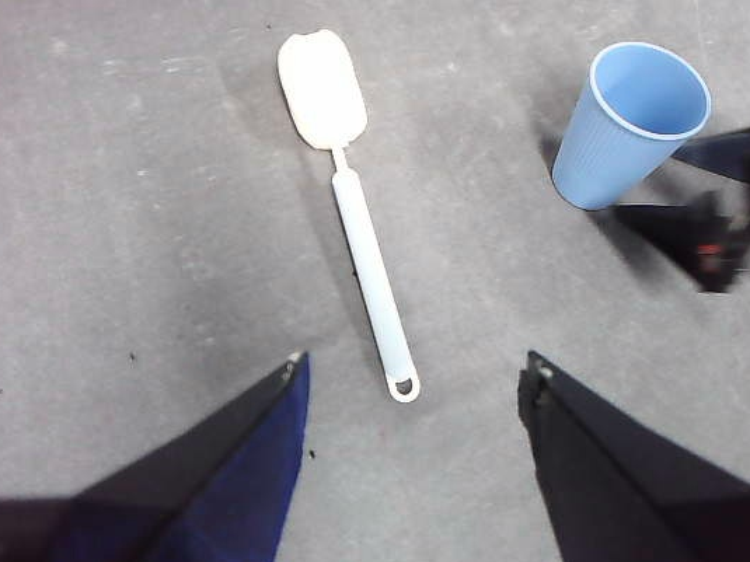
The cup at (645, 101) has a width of 7.3 centimetres.
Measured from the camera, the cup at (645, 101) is 45.7 centimetres away.
